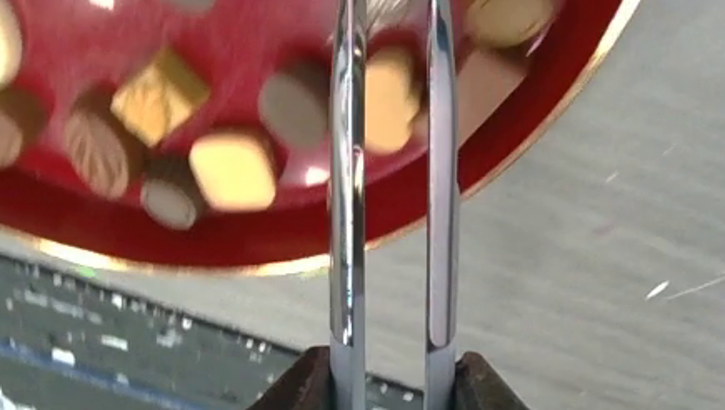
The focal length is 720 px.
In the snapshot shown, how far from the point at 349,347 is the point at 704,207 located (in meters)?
0.163

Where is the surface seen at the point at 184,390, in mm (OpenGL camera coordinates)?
(-86, -91, -350)

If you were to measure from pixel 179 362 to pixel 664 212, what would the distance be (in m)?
0.224

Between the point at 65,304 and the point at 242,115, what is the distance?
0.145 m

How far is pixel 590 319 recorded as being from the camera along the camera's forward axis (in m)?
0.275

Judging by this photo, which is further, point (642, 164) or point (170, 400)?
point (170, 400)

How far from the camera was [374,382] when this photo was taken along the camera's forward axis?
32.2 centimetres

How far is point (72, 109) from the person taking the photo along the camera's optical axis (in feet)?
0.812

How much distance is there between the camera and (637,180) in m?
0.235

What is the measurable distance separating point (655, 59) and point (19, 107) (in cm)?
20.6

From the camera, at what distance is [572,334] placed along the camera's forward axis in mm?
280

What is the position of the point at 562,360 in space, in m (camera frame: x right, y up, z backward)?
(0.083, -0.065, -0.291)

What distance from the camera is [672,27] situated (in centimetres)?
20.4

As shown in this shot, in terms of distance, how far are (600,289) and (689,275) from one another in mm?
32

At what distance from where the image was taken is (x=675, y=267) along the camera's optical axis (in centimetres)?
25.3

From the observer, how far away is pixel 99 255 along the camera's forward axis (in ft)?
0.868

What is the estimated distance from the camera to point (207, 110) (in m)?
0.247

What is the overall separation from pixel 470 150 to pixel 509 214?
46mm

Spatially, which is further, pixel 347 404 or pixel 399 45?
pixel 399 45

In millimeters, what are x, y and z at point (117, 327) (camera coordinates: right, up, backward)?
(-111, -56, -331)

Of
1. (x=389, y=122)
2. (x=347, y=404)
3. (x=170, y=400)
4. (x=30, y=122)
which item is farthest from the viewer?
(x=170, y=400)

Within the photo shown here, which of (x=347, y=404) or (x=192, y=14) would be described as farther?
(x=192, y=14)

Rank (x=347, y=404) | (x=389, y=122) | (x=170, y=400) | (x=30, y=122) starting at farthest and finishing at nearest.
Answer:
1. (x=170, y=400)
2. (x=30, y=122)
3. (x=389, y=122)
4. (x=347, y=404)
